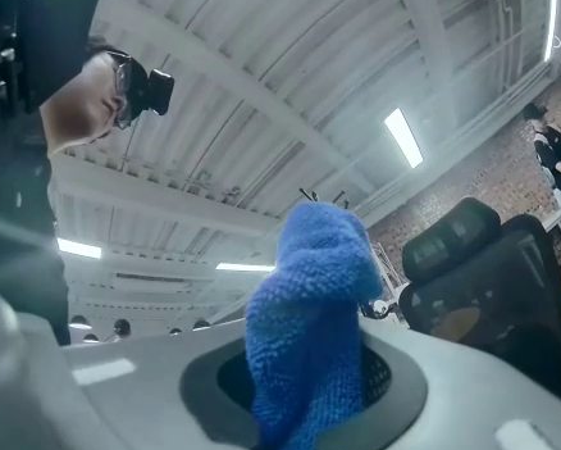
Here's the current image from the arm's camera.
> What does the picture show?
A blue cloth stands up in front of the camera in an indoor space with a white beamed ceiling, with a person in glasses on the left and a dark office chair on the right.
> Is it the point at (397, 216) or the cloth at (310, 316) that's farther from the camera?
point at (397, 216)
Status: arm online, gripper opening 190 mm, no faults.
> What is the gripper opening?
It is 190 mm.
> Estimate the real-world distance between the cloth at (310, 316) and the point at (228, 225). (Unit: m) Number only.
2.62
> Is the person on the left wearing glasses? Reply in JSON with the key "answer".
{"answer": "yes"}
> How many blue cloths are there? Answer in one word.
One
